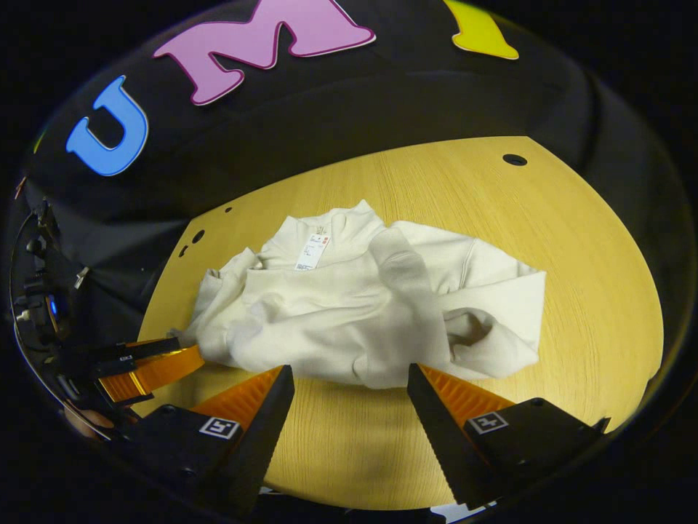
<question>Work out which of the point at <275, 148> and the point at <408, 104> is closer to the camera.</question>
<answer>point at <408, 104></answer>
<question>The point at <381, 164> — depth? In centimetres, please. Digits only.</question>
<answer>49.0</answer>
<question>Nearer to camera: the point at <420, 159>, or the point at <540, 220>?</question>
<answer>point at <540, 220></answer>
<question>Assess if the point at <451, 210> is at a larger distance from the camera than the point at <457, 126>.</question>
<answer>no</answer>
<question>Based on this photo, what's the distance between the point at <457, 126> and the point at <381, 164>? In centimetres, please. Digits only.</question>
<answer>22.7</answer>
